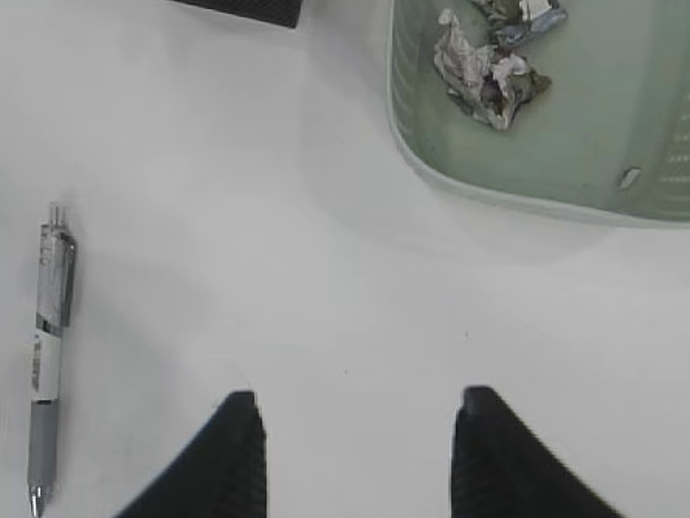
**Taking 60 centimetres as the threshold, is the point at (385, 362) beyond it from the camera? Reply YES or NO.**
NO

**Checking: how far is the point at (262, 320) from my camera right now (centimetres)? Roughly is fine. Spell it out.**
thirty-eight centimetres

**What is the distance between the camera and the point at (337, 110) (centimetres)? Roughly is fine. Spell it out.**
thirty-eight centimetres

**Distance of the point at (10, 113) from the lens (centimetres)? Roughly is fine. Spell it out.**
thirty-nine centimetres

**I'd like the distance from the camera to the point at (376, 109). [centimetres] Roughly is fine. Spell it out.**
thirty-eight centimetres

**What's the length of the vector from the point at (337, 110) to the point at (376, 109) (centimetres)? Roughly is fine. Spell it out.**
two centimetres

